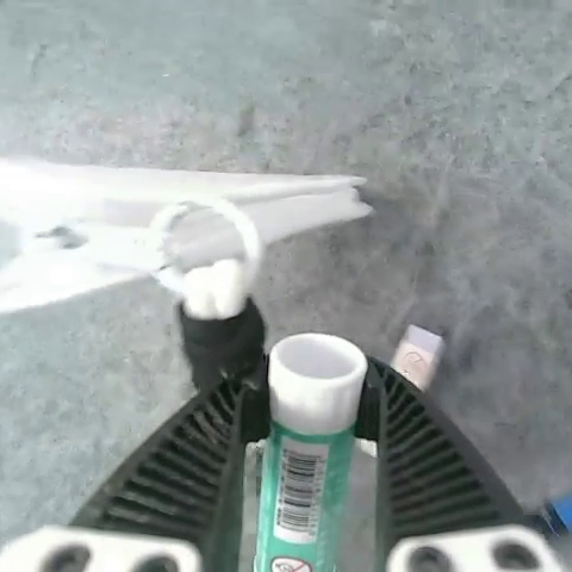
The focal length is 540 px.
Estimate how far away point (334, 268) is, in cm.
29.8
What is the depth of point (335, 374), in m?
0.123
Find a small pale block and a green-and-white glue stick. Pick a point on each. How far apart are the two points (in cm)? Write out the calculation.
Small pale block: at (416, 355), depth ≈ 24.8 cm
Green-and-white glue stick: at (306, 466), depth ≈ 12.1 cm
Difference in the image plane ≈ 4.3 cm
Depth difference = 24.8 - 12.1 = 12.7 cm
Total distance = √(difference in the image plane² + depth difference²) = √(4.3² + 12.7²) = 13.4 cm
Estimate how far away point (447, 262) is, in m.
0.273
